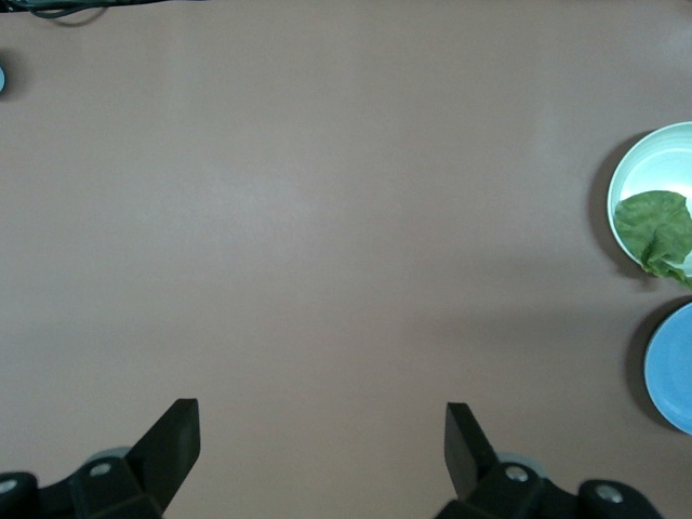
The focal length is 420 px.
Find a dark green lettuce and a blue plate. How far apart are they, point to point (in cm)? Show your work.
Dark green lettuce: at (652, 221), depth ≈ 55.4 cm
Blue plate: at (668, 354), depth ≈ 56.5 cm
Gap across the image ≈ 18.2 cm
Depth gap = 56.5 − 55.4 = 1.1 cm
Distance = √(gap across the image² + depth gap²) = √(18.2² + 1.1²) = 18.2 cm
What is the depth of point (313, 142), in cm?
59.0
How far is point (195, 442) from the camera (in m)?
0.149
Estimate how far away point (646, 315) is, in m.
0.572
